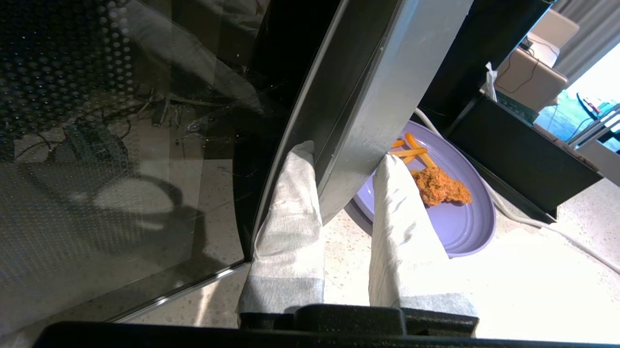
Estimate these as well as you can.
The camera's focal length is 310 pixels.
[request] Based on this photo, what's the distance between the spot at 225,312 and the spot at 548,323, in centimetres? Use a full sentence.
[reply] The spot at 225,312 and the spot at 548,323 sit about 32.4 centimetres from each other.
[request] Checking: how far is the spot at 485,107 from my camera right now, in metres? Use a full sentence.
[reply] In camera coordinates, the spot at 485,107 has a depth of 0.402 metres.
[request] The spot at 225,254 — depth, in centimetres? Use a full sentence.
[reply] Measured from the camera, the spot at 225,254 is 23.6 centimetres away.
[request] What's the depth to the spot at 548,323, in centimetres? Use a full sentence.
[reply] The estimated depth of the spot at 548,323 from the camera is 31.9 centimetres.
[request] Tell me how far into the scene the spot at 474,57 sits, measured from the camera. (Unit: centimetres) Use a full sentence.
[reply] The range from the camera to the spot at 474,57 is 39.7 centimetres.
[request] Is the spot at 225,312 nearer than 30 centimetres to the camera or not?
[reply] yes
